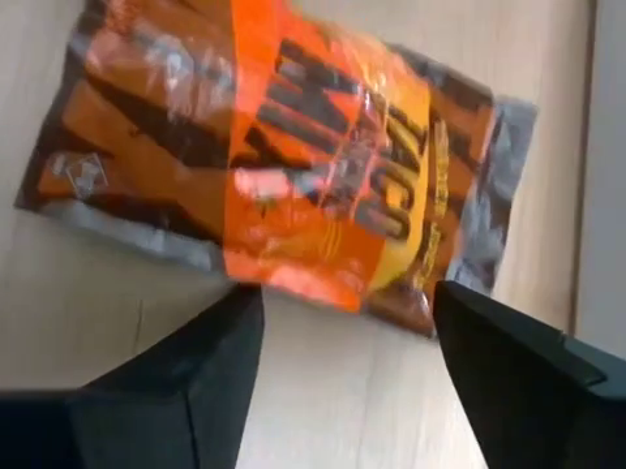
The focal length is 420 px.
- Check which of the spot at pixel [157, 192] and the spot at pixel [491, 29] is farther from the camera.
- The spot at pixel [491, 29].
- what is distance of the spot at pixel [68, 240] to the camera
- 3.4in.
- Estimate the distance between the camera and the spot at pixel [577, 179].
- 5.5in.
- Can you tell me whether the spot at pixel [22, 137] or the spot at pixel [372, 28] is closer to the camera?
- The spot at pixel [22, 137].
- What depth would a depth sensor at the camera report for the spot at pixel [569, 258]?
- 5.5in.
